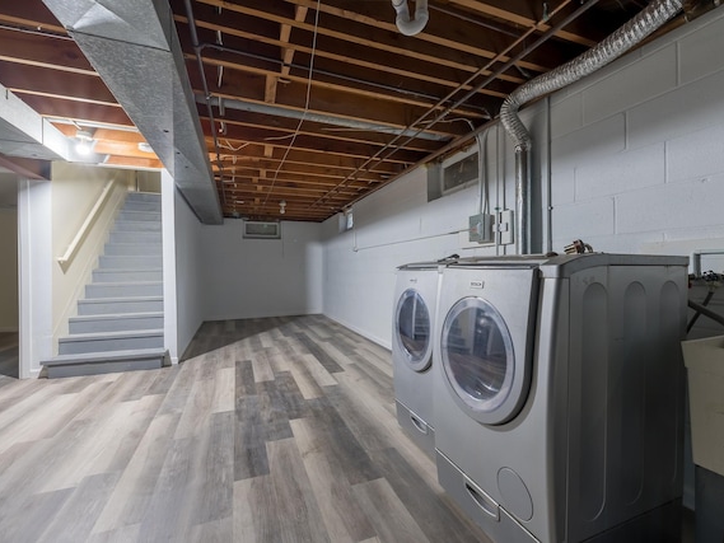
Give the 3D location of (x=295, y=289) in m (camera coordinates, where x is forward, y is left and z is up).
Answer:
(7.80, 1.55, -0.43)

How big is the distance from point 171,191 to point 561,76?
12.9ft

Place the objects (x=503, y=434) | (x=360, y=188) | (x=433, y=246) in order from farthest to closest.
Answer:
(x=360, y=188) > (x=433, y=246) > (x=503, y=434)

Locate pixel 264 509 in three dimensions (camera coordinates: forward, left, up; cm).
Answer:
(152, 45, -110)

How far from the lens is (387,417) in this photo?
2.39 metres

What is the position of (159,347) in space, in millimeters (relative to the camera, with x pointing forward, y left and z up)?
(3970, 2385, -907)

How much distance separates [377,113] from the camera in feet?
8.26

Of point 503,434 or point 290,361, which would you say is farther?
point 290,361

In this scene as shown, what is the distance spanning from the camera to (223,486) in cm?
169

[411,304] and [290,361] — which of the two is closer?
[411,304]

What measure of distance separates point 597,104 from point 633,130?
275 millimetres

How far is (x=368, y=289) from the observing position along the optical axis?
511 cm

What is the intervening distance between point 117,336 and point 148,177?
4.39 meters

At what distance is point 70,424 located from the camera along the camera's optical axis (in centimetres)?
242

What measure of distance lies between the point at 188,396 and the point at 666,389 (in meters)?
3.23

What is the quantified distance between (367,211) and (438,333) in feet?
12.7

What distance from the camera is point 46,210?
365cm

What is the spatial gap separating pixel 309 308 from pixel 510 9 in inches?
279

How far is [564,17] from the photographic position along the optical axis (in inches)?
59.3

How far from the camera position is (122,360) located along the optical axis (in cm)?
361

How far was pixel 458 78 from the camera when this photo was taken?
198 centimetres

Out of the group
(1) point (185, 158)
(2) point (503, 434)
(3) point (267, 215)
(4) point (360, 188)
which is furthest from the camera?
(3) point (267, 215)
